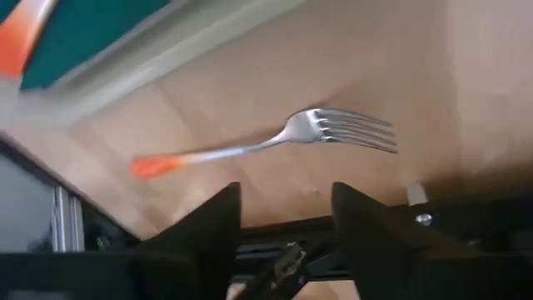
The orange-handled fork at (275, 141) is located 7.1 centimeters from the end effector's fingertips.
